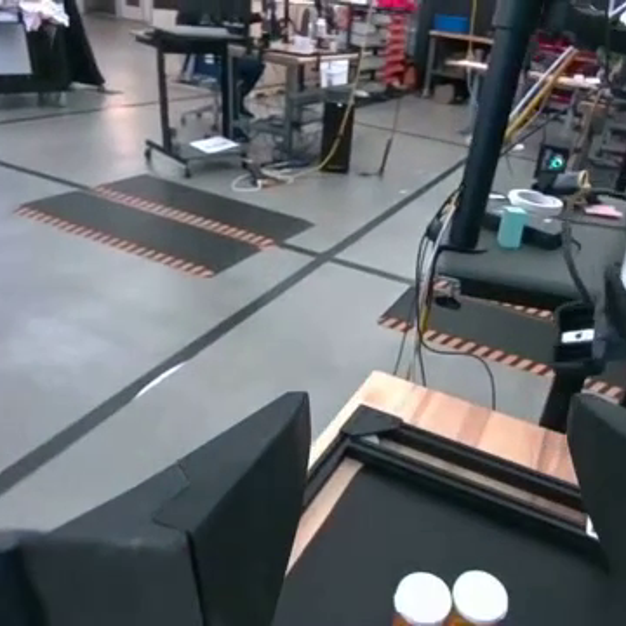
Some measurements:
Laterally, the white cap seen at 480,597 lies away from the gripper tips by 0.06 meters to the right.
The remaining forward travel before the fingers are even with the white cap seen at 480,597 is 0.26 meters.
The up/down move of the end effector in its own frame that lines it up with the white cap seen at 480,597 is 0.32 meters down.
